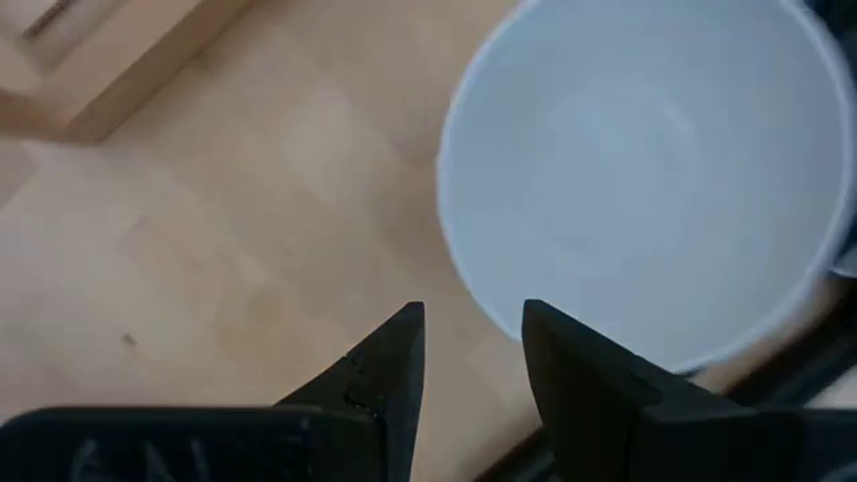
The axial distance from the jaws to the white bowl at (643, 159) is one hundred twenty-one millimetres.
For the TCP to aim directly at the white bowl at (643, 159), the required in-plane correction is ninety-six millimetres right and nineteen millimetres up.
